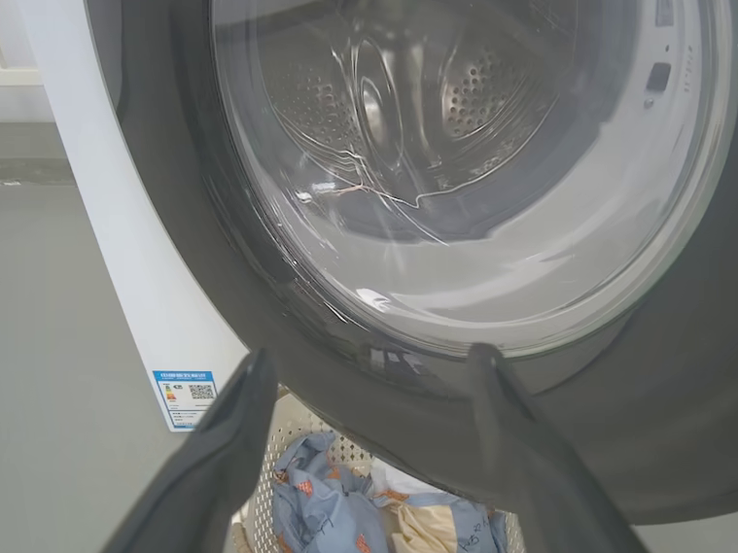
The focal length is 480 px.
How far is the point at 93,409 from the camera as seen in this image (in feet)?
2.139

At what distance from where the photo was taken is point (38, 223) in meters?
1.020

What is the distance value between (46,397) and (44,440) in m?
0.076

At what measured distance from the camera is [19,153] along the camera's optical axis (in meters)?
1.119

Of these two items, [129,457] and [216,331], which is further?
[129,457]

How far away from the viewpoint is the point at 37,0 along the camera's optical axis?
1.057 ft

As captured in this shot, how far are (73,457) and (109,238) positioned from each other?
0.327 metres

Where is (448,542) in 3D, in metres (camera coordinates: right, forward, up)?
(0.078, 0.472, -0.263)

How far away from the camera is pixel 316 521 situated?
468 mm

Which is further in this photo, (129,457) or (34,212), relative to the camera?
(34,212)

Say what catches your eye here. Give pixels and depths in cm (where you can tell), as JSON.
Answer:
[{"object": "steel drum", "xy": [465, 92]}, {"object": "blue clothes", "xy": [324, 530], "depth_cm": 45.1}]

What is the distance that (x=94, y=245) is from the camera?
950 millimetres

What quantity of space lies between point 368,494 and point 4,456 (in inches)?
17.69

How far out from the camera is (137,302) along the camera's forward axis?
0.486 m

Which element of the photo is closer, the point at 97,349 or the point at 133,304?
the point at 133,304

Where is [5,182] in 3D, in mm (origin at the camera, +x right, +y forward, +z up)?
(-865, 1150, 224)

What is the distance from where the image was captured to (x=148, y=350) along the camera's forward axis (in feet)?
1.724

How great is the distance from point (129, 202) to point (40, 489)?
383 millimetres
